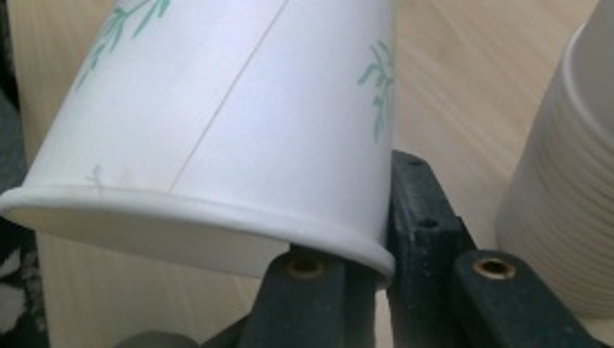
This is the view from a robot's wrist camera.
<question>Would you say the spot at pixel [119, 268] is behind the spot at pixel [554, 92], depth-wise, from the camera's view?</question>
<answer>Yes</answer>
<question>Would you say the spot at pixel [327, 268] is behind the spot at pixel [469, 208], depth-wise, from the camera's view?</question>
<answer>No</answer>
<question>Is the spot at pixel [315, 275] less than 2 inches away from where the picture was taken?</question>
<answer>No</answer>
<question>The spot at pixel [289, 130] is how far from the camera in inches?</question>
<answer>2.9 inches</answer>
<question>how far away is the spot at pixel [414, 279] from the camera in this shot
Give it in inches.</question>
<answer>3.0 inches</answer>
<question>Estimate the distance that separates the spot at pixel [469, 208] and the spot at pixel [119, 268]. Give it in inches.</question>
<answer>6.7 inches</answer>
<question>For the log: distance between the spot at pixel [554, 92] and the spot at pixel [315, 275] in inches?</question>
<answer>4.5 inches</answer>
